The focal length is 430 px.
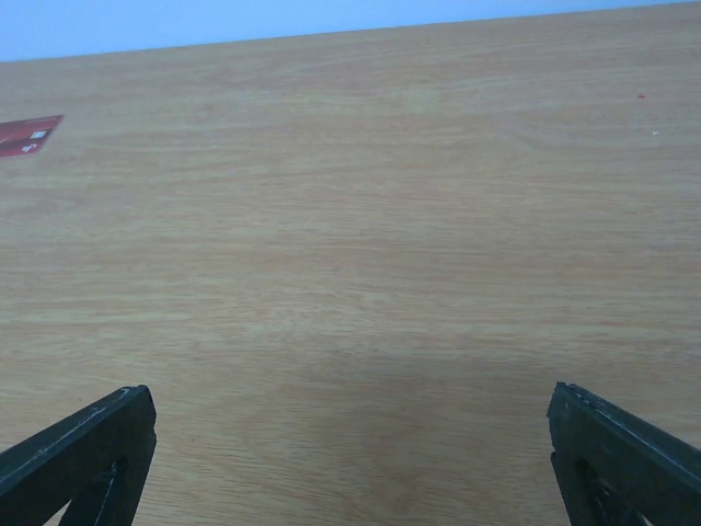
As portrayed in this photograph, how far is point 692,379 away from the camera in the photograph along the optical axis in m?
0.158

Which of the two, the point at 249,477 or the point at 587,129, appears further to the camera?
the point at 587,129

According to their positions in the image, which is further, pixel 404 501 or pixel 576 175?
pixel 576 175

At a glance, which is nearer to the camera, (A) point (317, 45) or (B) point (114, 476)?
(B) point (114, 476)

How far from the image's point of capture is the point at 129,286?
0.725ft

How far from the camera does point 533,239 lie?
0.689 ft

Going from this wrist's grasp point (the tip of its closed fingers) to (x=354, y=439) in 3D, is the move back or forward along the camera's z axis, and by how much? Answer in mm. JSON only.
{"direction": "forward", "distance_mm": 63}

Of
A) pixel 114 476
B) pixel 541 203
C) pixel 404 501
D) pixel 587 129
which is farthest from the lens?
pixel 587 129

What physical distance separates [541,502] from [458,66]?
11.77 inches

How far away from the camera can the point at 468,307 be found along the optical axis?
0.189m

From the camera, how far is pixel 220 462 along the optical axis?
6.23 inches

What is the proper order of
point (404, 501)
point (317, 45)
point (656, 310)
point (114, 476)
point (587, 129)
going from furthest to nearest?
1. point (317, 45)
2. point (587, 129)
3. point (656, 310)
4. point (404, 501)
5. point (114, 476)

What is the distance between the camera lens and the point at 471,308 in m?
0.188

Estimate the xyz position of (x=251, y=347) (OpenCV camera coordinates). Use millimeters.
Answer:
(-42, 39, 189)

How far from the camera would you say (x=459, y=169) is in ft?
0.823

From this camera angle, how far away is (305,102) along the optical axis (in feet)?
1.053

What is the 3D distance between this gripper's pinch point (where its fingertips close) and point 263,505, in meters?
0.078

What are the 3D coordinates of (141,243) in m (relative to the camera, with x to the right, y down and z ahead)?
(-0.116, -0.009, 0.241)

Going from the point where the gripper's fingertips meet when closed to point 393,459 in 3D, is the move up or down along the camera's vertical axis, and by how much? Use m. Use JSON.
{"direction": "down", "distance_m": 0.037}

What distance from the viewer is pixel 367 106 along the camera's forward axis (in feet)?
1.008

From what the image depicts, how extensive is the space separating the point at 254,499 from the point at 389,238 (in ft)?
0.428

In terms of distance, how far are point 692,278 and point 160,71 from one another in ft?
1.373

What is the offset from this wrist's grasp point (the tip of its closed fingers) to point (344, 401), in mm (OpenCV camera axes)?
(-2, 21, 73)

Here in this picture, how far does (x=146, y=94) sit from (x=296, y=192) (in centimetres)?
20.3

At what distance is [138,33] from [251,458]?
0.431 meters

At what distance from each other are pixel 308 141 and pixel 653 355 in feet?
0.727

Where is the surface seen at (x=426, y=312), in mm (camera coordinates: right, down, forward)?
(35, 23, 190)
